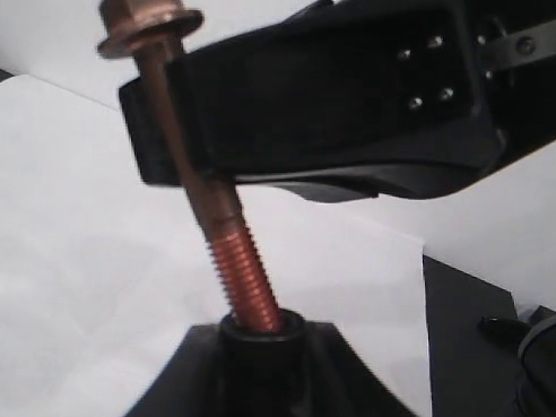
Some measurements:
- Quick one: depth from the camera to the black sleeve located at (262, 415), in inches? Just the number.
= 4.1
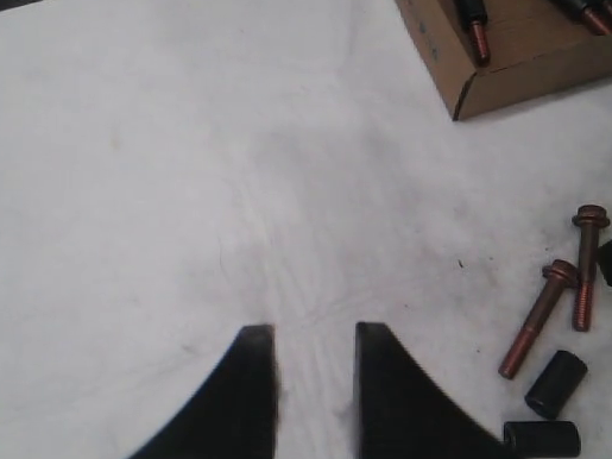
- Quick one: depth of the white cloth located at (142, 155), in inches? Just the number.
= 14.7
